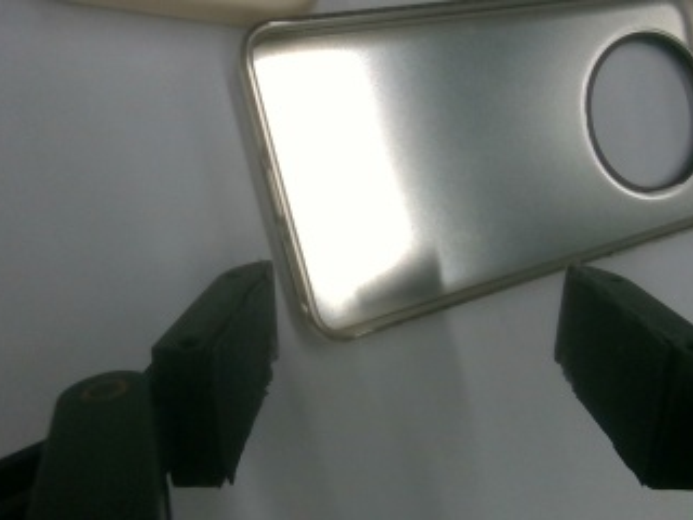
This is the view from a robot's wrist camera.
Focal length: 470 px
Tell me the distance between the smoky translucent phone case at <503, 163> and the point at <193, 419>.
10.8 cm.
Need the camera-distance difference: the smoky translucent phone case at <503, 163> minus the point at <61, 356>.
2.7 cm.
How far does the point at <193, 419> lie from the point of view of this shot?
6.7 cm.
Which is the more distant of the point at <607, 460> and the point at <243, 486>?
The point at <607, 460>.
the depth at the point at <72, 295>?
10.8 cm.
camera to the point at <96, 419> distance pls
5.9 cm.
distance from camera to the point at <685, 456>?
6.7 cm.
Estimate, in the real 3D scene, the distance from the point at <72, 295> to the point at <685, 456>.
12.1 cm.
